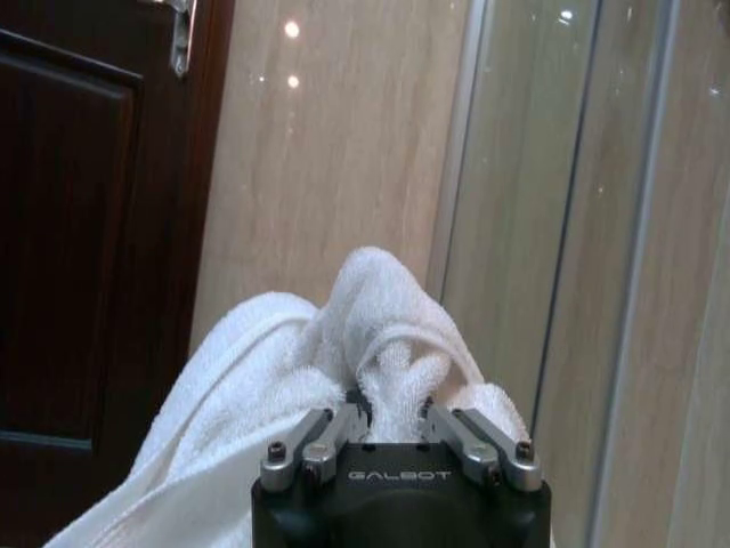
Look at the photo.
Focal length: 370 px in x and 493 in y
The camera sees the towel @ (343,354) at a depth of 21.3 centimetres.
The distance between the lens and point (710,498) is 98.8 centimetres.
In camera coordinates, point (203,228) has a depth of 79.3 centimetres.
